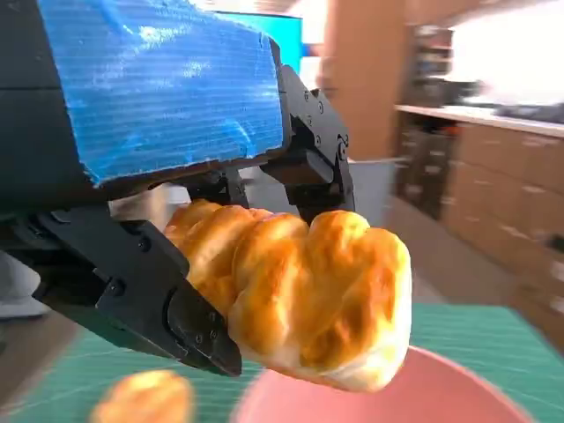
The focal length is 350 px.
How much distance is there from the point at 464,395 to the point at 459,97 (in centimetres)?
301.3

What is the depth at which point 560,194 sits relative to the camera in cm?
165.1

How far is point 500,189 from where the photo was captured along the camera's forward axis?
2016 mm

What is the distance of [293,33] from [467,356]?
1160 mm

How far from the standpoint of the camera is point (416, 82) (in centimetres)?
334.8

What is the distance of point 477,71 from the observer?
8.480 ft

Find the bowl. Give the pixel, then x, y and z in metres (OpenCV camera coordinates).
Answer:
(424, 397), at (0.116, 0.148, 0.276)

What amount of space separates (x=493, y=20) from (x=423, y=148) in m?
0.973

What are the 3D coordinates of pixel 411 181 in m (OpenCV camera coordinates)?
(1.146, -0.278, 3.015)

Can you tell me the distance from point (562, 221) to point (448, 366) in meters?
1.820

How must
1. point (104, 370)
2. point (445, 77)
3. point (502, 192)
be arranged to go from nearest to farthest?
1. point (104, 370)
2. point (502, 192)
3. point (445, 77)

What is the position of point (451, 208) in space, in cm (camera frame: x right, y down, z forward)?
(122.2, -3.8, 246.2)

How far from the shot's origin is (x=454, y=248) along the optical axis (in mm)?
2253

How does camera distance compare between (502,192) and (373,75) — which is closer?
(502,192)

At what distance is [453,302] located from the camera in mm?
1674

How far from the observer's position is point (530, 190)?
181.3cm

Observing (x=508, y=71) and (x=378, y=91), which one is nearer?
(x=508, y=71)

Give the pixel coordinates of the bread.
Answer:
(300, 295)

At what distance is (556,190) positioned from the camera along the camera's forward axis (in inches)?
65.64
